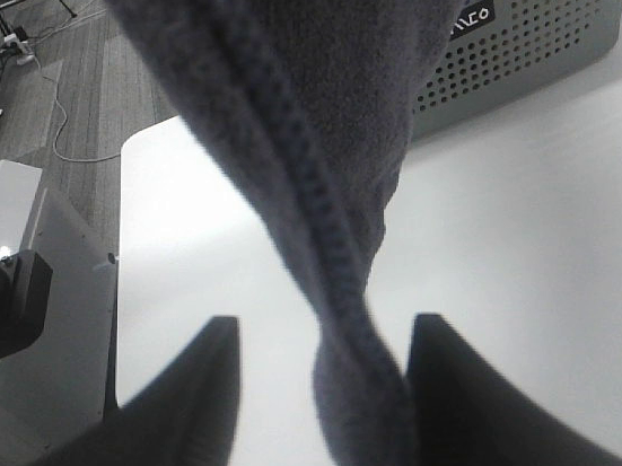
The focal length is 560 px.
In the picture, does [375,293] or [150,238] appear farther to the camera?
[150,238]

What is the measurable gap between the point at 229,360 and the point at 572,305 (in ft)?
0.992

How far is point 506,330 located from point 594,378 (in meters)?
0.055

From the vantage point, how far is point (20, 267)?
1.666ft

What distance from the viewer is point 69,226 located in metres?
1.330

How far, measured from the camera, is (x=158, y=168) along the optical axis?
622 millimetres

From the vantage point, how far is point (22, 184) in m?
1.267

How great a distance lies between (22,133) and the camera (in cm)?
248.0

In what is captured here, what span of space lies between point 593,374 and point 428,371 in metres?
0.264

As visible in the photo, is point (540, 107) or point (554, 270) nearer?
point (554, 270)

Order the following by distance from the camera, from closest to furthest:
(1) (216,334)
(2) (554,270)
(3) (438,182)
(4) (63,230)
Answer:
(1) (216,334)
(2) (554,270)
(3) (438,182)
(4) (63,230)

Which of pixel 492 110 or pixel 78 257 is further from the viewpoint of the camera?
pixel 78 257

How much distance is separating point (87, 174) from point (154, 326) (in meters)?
1.737

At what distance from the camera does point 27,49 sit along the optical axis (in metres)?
3.220

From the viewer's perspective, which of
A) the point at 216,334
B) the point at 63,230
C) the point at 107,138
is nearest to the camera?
the point at 216,334

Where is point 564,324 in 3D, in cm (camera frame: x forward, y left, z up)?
(34.3, -15.3, -5.5)

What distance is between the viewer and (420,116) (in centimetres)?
47.9

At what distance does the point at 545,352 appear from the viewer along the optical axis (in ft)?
1.102

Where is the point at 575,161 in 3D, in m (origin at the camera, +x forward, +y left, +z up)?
(0.425, -0.200, 0.054)

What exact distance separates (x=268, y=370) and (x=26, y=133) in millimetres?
2447

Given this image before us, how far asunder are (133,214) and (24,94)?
8.564 ft

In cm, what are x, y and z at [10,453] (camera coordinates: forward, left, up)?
(85.6, 43.8, -32.0)

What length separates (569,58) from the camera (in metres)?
0.474
